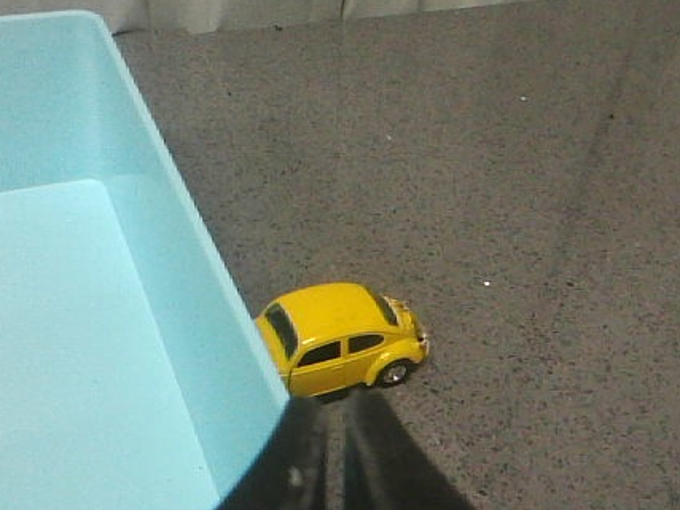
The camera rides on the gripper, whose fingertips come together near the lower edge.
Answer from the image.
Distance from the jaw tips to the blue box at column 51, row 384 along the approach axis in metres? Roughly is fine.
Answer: 0.22
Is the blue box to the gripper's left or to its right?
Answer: left
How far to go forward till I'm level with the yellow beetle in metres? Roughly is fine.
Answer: 0.21
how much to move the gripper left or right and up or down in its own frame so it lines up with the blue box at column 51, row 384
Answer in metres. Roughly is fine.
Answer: left: 0.12, then down: 0.10
